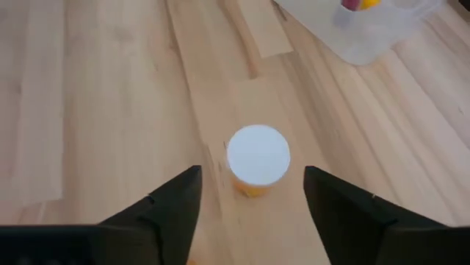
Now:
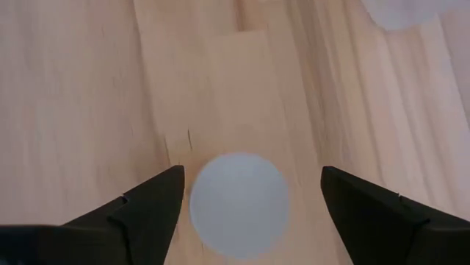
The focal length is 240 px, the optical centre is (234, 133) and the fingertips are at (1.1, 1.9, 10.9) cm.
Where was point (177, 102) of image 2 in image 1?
[214, 124]
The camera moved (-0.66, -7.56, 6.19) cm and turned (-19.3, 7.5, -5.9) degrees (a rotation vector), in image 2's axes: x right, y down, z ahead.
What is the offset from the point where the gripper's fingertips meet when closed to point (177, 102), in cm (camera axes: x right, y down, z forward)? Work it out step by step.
In image 1: (214, 124)
Lens distortion: small
Without the rotation = (214, 124) rotated by (19.3, -7.5, 5.9) degrees = (184, 34)
Disparity in y = 34 − 102 = -68 px
Pixels from centre = 34 − 133 = -99 px
Depth = (focal length × move down − pixels from centre × move ahead) / disparity = (240 × (-7.56) − (-99) × 6.19) / (-68) = (-1814.4 − (-612.81)) / (-68) = -1201.59 / (-68) = 17.7 cm
Right of the camera = (x − centre x) × depth / focal length = (177 − 234) × 17.7 / 240 = -4.2 cm
Down from the camera = (y − centre y) × depth / focal length = (102 − 133) × 17.7 / 240 = -2.3 cm
Offset = (right, down, depth) − fingertips = (-4.2, -2.3, 17.7) − (1.1, 1.9, 10.9) = (-5.3, -4.2, 6.8) cm
Is that point where the fingertips would close? no
